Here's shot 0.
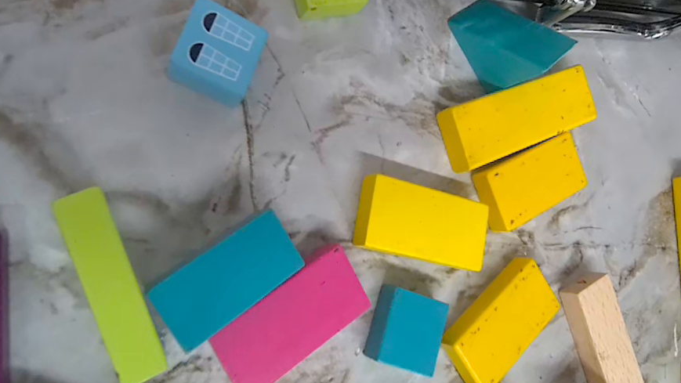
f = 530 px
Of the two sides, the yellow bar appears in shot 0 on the right.
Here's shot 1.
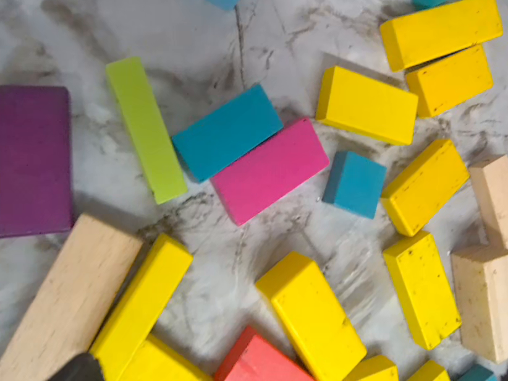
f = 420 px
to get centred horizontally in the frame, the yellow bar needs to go left.
